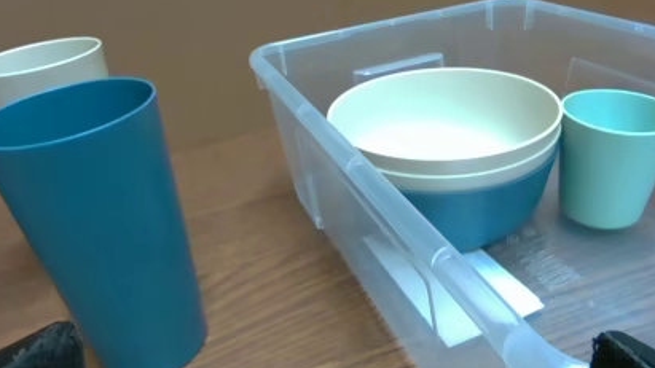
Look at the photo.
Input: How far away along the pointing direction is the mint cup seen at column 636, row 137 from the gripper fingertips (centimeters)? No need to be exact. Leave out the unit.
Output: 23
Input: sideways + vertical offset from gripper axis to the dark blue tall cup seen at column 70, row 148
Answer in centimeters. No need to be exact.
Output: left: 12 / down: 2
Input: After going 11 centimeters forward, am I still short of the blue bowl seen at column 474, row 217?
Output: yep
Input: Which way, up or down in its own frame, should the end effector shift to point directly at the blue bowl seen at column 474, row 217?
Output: down
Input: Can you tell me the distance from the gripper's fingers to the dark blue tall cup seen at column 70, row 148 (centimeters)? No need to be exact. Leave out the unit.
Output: 18
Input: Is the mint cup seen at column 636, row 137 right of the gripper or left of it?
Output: right
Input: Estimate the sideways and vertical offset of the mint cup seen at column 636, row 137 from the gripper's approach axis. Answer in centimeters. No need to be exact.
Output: right: 19 / down: 5
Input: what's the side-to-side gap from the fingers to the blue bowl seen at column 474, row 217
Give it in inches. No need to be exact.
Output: right: 3
